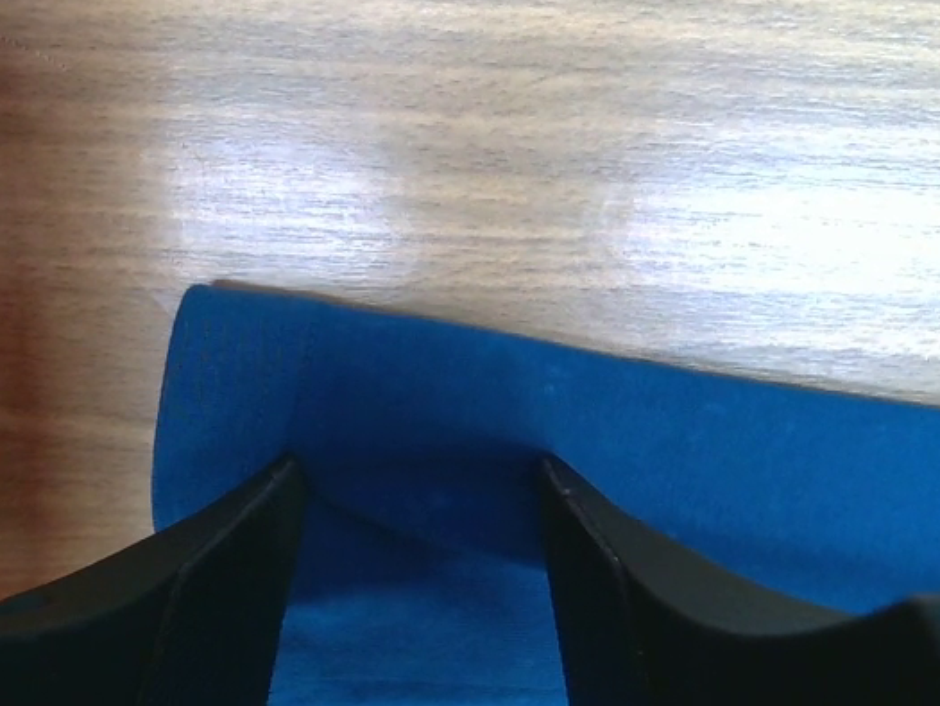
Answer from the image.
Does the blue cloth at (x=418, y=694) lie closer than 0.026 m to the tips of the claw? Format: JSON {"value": false}
